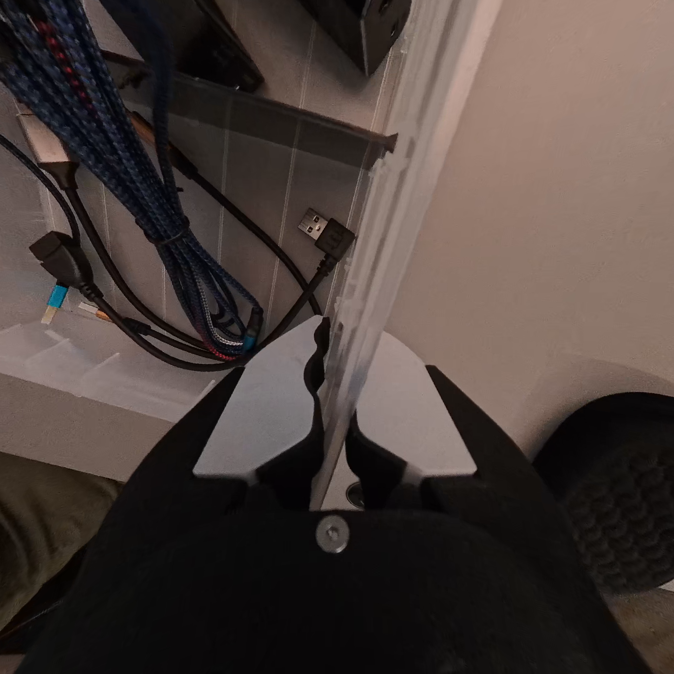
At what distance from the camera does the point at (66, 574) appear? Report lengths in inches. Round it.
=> 19
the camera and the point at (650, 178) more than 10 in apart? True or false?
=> false
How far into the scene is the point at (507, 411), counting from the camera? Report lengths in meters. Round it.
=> 0.20
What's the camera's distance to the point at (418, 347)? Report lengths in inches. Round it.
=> 7
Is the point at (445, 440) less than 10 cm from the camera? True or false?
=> true
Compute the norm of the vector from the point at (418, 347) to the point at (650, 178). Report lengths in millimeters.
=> 139
